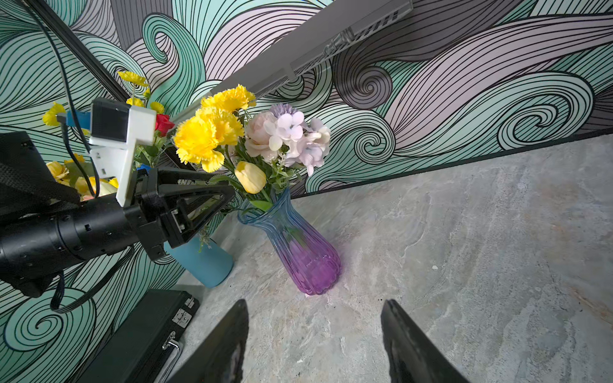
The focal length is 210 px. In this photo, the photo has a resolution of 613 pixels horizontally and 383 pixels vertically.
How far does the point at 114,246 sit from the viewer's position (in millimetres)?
225

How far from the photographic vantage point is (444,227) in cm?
42.4

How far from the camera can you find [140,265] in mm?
701

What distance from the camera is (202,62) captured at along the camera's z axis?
1.945 ft

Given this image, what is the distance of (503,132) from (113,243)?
2.320 ft

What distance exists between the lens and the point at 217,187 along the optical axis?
0.266 m

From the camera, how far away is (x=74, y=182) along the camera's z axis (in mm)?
524

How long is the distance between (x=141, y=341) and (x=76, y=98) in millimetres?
654

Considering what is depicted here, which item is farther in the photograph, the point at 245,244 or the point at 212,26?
the point at 245,244

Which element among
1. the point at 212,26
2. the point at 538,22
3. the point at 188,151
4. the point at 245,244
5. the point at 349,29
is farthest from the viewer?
the point at 245,244

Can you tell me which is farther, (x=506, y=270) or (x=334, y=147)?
(x=334, y=147)

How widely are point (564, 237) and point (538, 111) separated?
260 mm

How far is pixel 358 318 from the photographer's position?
0.376 metres

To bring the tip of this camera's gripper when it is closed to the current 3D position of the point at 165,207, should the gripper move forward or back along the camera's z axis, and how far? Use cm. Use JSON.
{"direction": "forward", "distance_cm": 13.2}

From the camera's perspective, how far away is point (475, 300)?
0.317m

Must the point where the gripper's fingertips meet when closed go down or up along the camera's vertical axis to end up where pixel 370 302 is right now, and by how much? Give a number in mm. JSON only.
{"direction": "down", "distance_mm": 138}

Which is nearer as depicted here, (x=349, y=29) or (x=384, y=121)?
(x=349, y=29)

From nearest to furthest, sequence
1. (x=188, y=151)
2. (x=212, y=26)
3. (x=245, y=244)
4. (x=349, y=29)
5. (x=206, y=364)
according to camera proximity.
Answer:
(x=206, y=364), (x=188, y=151), (x=349, y=29), (x=212, y=26), (x=245, y=244)

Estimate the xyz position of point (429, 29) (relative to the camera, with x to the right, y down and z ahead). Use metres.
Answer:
(0.228, -0.290, 0.417)

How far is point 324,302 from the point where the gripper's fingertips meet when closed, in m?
0.369

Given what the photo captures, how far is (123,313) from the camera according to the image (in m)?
0.651

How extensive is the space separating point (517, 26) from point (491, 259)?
1.249 feet

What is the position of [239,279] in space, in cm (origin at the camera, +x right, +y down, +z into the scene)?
(-20.0, 23.2, 59.7)

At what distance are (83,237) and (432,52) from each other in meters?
0.603

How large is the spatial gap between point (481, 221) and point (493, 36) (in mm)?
318

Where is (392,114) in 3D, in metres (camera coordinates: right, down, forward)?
(0.202, -0.176, 0.538)

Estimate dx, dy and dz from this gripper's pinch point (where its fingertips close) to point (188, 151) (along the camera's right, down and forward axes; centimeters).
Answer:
(-12.8, -8.7, 12.6)
